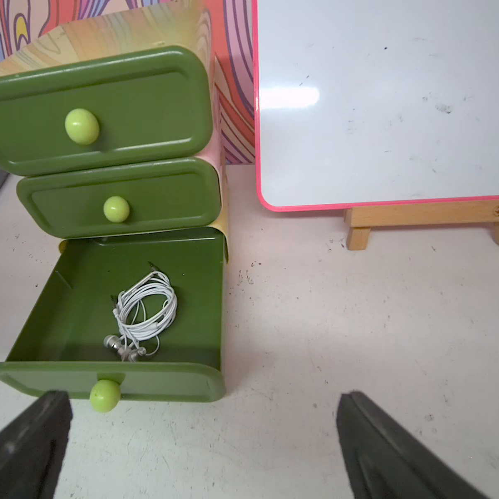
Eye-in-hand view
- Would you disagree or agree with calling it a mistake to say the stowed white earphones is right of the gripper from the camera's view?
- Agree.
- If someone behind the camera can't find the wooden easel, should I say check to the right or left of the stowed white earphones?
- Right.
- Tapping the wooden easel on its left edge sends it which way, toward the centre or away from the centre of the image?
- Away from the centre.
- Would the bottom drawer at (82, 302) be left of centre in a horizontally flipped copy of this image?
- No.
- Starting from the middle of the photo, should the arm slide right or left to avoid the bottom drawer at (82, 302)?
- Right.
- If the gripper ignored the item closer to the image's bottom edge, which of the wooden easel or the stowed white earphones would it pick?
- The wooden easel.
